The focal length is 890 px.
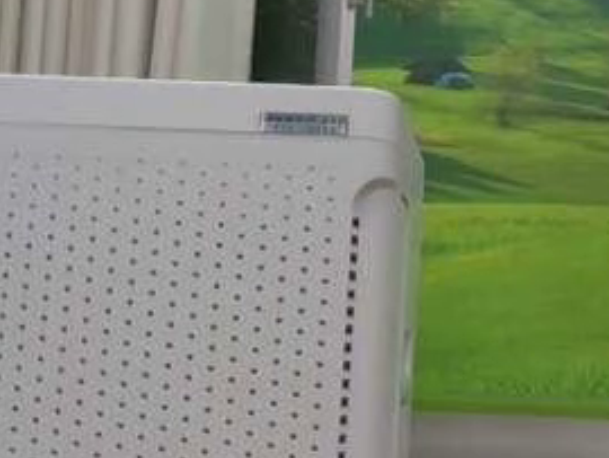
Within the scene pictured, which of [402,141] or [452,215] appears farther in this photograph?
[452,215]

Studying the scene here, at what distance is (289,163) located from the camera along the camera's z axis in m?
0.708

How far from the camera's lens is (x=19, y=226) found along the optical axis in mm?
748

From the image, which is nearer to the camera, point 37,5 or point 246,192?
point 246,192

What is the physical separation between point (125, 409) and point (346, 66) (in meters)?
0.679

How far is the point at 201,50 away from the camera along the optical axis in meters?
1.140

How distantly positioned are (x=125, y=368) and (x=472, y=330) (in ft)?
1.882

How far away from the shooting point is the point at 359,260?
69.4cm

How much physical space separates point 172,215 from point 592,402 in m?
0.658

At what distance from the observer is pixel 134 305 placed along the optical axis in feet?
2.360

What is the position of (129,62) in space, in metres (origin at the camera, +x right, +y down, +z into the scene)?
(-0.206, -0.199, 1.150)

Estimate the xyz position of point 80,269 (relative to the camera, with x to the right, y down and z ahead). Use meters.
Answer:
(-0.171, 0.033, 0.733)

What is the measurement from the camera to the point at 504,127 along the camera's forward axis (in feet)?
3.898

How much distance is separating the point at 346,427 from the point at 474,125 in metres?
0.629

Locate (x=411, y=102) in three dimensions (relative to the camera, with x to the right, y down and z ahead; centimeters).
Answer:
(14.6, -16.9, 121.2)

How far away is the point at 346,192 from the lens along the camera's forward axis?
0.696m

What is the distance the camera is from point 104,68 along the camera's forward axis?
1.153 metres

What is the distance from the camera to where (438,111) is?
1212 mm

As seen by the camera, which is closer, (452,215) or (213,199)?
(213,199)

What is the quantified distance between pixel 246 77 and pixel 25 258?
524mm

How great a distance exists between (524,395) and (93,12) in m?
0.724
